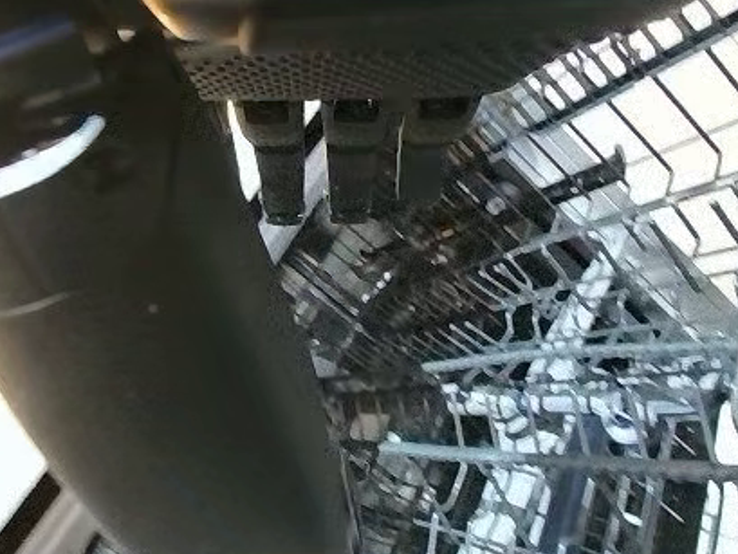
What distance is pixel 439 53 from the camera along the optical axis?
0.212 feet

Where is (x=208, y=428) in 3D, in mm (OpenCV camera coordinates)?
(-19, 18, 63)

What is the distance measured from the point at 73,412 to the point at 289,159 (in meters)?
0.110

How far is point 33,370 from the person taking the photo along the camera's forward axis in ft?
0.176

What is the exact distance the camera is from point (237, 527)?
0.073 m

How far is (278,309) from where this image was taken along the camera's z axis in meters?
0.068

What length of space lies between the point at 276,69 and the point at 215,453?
0.051 meters

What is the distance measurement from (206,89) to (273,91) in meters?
0.010

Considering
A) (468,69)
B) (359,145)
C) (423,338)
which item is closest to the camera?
(468,69)

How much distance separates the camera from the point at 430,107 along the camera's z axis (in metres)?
0.124

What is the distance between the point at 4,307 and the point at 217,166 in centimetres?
2.5

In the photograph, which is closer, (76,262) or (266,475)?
(76,262)

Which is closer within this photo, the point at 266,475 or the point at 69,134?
the point at 69,134

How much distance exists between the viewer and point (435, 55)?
6.5cm

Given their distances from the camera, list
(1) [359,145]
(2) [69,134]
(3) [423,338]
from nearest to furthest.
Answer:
(2) [69,134] → (1) [359,145] → (3) [423,338]

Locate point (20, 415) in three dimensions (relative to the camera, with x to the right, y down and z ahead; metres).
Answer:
(-0.041, 0.016, 0.059)

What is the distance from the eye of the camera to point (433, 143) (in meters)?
0.142

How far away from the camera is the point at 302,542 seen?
8.1 cm

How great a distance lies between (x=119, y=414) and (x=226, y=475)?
0.017 m

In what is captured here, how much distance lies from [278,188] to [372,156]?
3.0 cm

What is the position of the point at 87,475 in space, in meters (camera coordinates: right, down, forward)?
(-0.035, 0.025, 0.063)

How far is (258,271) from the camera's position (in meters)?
0.064

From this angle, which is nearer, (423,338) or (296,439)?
(296,439)
